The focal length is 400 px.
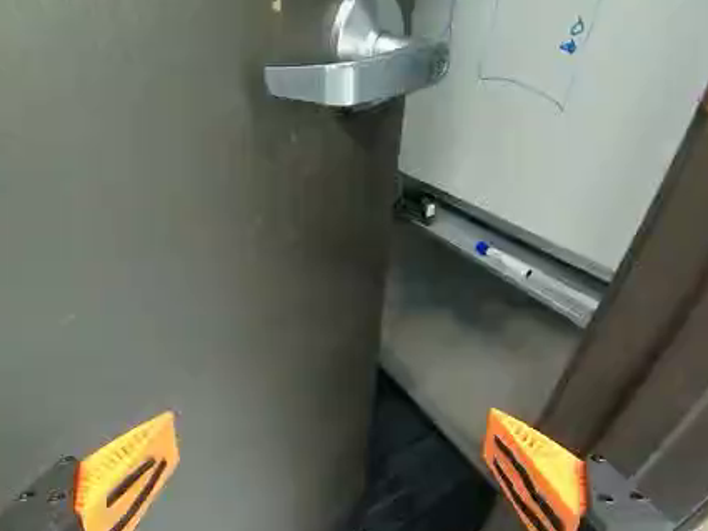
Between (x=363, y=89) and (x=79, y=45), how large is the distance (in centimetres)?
15.3

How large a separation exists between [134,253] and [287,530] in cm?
55.3

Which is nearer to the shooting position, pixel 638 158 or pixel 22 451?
pixel 22 451

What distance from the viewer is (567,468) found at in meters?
0.134

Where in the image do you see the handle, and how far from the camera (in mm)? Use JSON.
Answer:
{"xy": [354, 77], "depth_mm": 259}

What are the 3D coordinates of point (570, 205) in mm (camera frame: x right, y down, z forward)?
(331, -87, 655)

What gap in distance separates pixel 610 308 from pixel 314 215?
0.835 feet

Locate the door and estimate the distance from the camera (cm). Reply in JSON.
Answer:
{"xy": [79, 248], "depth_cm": 22.4}

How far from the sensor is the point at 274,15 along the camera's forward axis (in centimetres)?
27.7

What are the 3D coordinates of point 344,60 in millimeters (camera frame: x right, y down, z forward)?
(-9, -150, 325)

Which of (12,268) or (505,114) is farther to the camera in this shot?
(505,114)

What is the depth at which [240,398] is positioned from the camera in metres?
0.384

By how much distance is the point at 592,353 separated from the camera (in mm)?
334

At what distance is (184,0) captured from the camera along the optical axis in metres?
0.232

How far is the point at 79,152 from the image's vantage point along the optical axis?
212 mm

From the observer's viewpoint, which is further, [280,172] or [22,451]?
[280,172]

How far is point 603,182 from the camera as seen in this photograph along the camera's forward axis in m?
0.606

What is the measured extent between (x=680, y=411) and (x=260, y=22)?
384 millimetres

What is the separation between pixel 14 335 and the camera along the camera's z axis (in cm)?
20.9
